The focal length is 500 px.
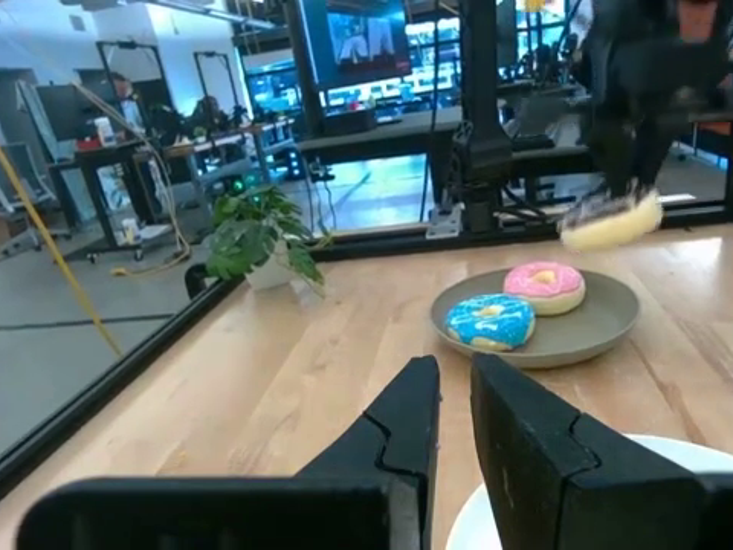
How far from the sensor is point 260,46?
168.10 inches

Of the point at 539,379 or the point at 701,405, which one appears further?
the point at 539,379

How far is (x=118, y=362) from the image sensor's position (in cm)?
53.1

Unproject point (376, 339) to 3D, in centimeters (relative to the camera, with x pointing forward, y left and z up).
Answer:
(51.1, -1.1, -6.7)

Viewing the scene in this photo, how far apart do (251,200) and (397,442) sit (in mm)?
665

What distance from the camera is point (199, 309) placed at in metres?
0.655

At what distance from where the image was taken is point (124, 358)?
0.541 m

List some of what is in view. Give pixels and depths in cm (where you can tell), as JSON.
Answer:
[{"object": "blue donut", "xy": [490, 320], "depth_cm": 43.7}, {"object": "grey plate", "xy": [605, 324]}]

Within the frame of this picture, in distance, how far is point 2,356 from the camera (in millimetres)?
2760

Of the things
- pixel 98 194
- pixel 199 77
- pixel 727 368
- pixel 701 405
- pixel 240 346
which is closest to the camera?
pixel 701 405

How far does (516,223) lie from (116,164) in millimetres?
3800

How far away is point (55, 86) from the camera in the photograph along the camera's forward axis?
12.778 feet

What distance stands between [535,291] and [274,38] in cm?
439.7

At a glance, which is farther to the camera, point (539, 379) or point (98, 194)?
point (98, 194)

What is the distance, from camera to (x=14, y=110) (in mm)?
3952

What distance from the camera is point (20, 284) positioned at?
3983 mm

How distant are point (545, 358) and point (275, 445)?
222 mm

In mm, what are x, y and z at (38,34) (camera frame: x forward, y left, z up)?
(4040, 2550, 1878)
